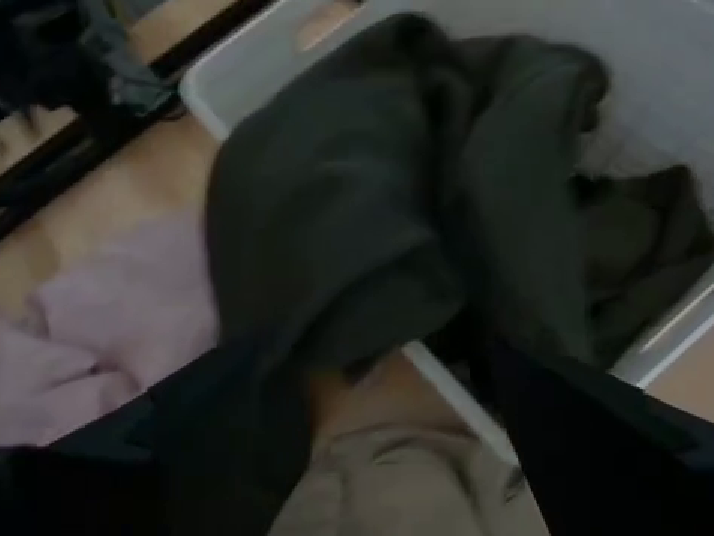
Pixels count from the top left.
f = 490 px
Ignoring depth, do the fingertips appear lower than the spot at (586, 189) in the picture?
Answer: yes
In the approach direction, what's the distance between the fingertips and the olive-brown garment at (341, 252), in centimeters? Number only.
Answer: 14.5
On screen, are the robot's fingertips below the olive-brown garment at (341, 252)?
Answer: yes
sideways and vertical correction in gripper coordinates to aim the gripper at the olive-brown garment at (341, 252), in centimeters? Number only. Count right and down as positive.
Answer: -0.5, 2.6
